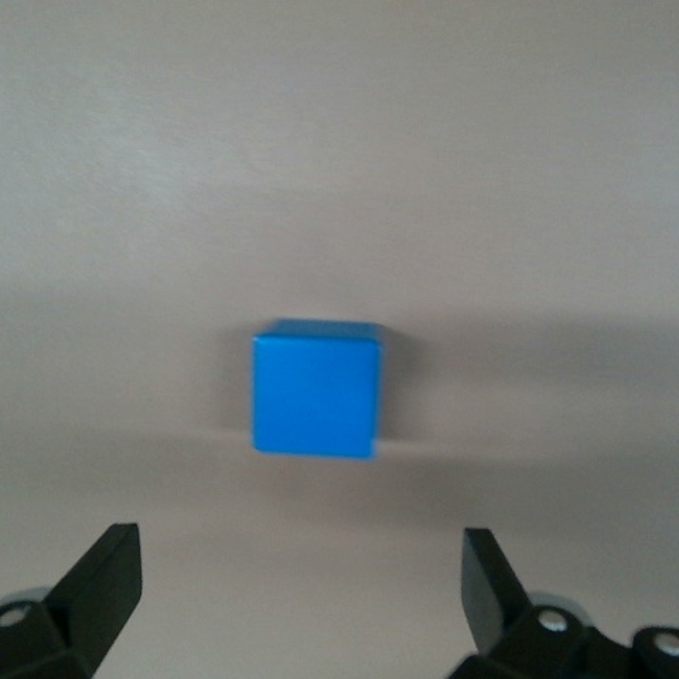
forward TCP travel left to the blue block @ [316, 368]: 6 cm
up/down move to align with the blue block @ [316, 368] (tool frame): up 4 cm
